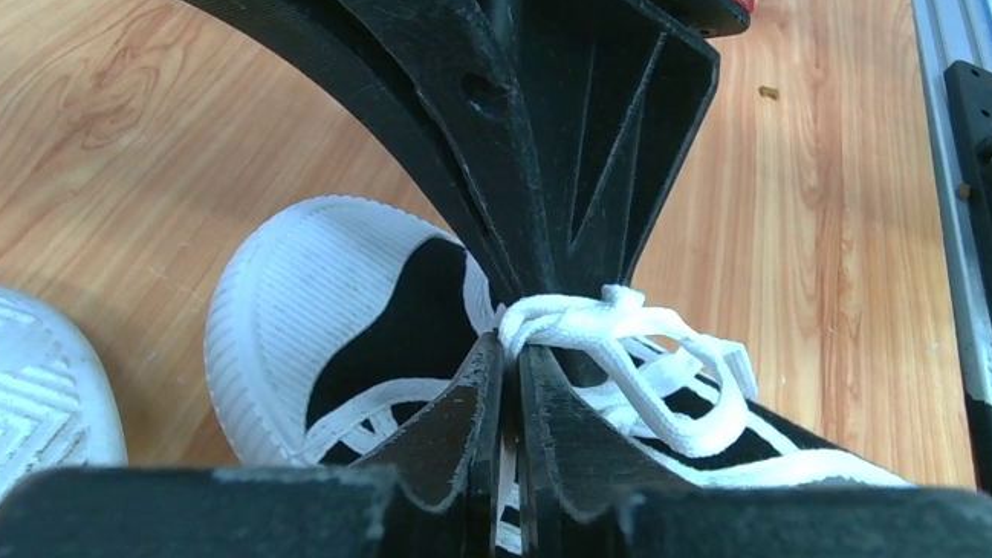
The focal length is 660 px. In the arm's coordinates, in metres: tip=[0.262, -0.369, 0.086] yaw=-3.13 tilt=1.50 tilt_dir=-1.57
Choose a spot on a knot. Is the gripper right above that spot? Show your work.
Knot: at (566, 320)
Spot straight below the gripper: (513, 348)
Error right in the picture: about 0.006 m
Error up in the picture: about -0.003 m
Picture right, in the arm's axes = (cos(yaw), sin(yaw)) = (cos(-3.13), sin(-3.13)) = (-1.000, -0.012)
Picture up, in the arm's axes = (-sin(yaw), cos(yaw)) = (0.012, -1.000)
Move = error right * picture right + error up * picture up = 0.006 * (-1.000, -0.012) + (-0.003) * (0.012, -1.000) = (-0.006, 0.003) m
New position = tip + move = (0.262, -0.369) + (-0.006, 0.003) = (0.256, -0.366) m
Length of the move = sqrt((-0.006)^2 + 0.003^2) = 0.007 m
Lined up (within 0.02 m)? 0.007 < 0.02, so yes
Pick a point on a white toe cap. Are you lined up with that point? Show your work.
White toe cap: at (294, 311)
Spot straight below the gripper: (513, 348)
Error right in the picture: about -0.054 m
Error up in the picture: about 0.022 m
Picture right, in the arm's axes = (cos(yaw), sin(yaw)) = (cos(-3.13), sin(-3.13)) = (-1.000, -0.012)
Picture up, in the arm's axes = (-sin(yaw), cos(yaw)) = (0.012, -1.000)
Move = error right * picture right + error up * picture up = -0.054 * (-1.000, -0.012) + 0.022 * (0.012, -1.000) = (0.054, -0.021) m
New position = tip + move = (0.262, -0.369) + (0.054, -0.021) = (0.316, -0.390) m
Length of the move = sqrt(0.054^2 + (-0.021)^2) = 0.058 m
Lined up (within 0.02 m)? 0.058 >= 0.02, so no
